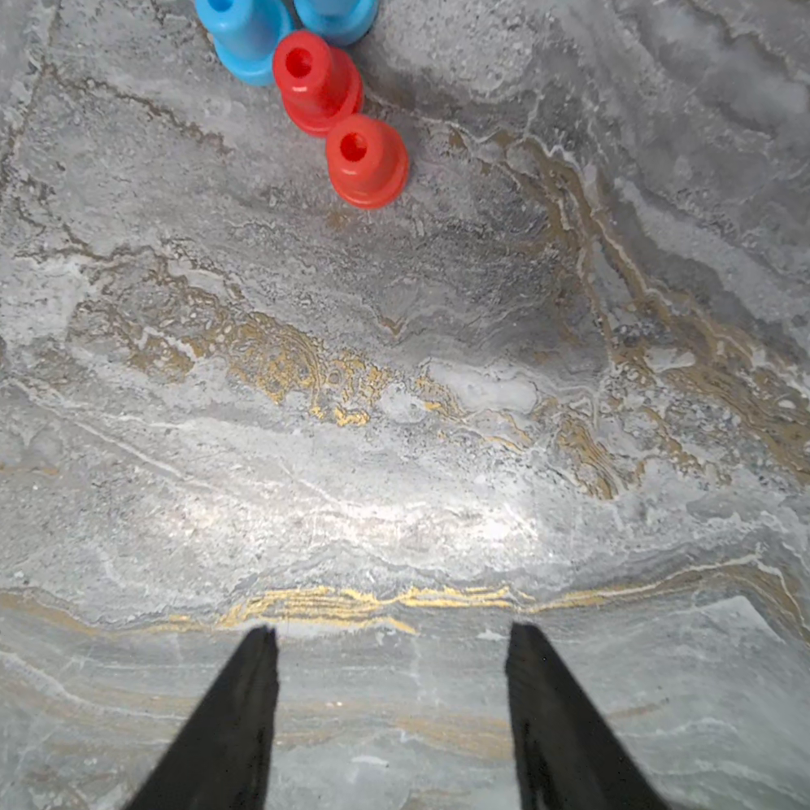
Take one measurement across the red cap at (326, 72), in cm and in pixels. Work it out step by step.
Physical size ≈ 2.5 cm
Edges: (282, 100), (351, 58)
Size in pixels = sqrt((351 - 282)^2 + (100 - 58)^2) = 81 px
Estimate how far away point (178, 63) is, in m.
0.192
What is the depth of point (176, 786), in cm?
6.3
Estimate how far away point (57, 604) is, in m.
0.222
